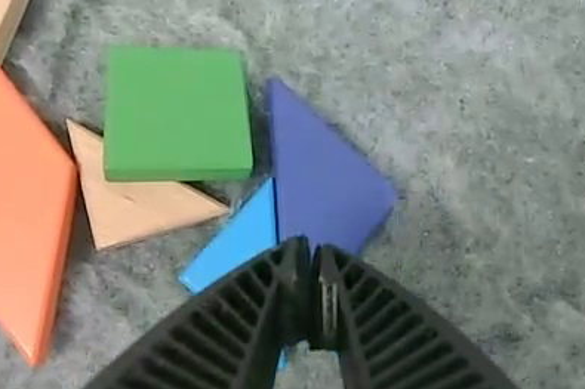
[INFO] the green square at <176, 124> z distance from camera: 17 cm
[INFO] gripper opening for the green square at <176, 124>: 3 cm
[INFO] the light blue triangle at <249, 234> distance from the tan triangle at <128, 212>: 3 cm
